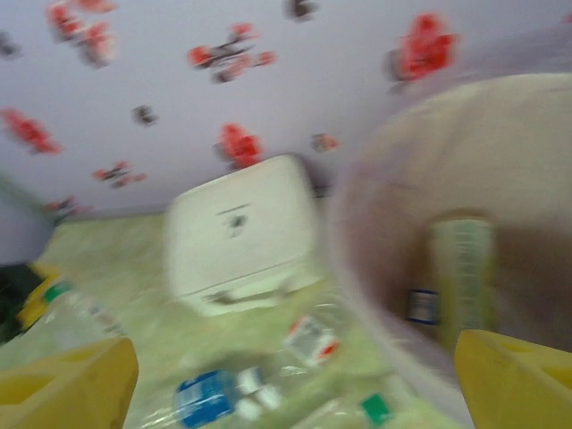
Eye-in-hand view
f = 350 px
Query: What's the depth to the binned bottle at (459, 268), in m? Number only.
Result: 0.377
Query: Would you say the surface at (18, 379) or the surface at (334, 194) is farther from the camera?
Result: surface at (334, 194)
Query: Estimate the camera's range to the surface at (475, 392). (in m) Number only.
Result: 0.085
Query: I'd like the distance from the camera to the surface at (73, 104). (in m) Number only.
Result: 0.600
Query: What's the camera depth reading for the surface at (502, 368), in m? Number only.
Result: 0.074
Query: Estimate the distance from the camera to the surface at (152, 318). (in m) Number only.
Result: 0.626
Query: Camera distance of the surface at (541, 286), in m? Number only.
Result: 0.434
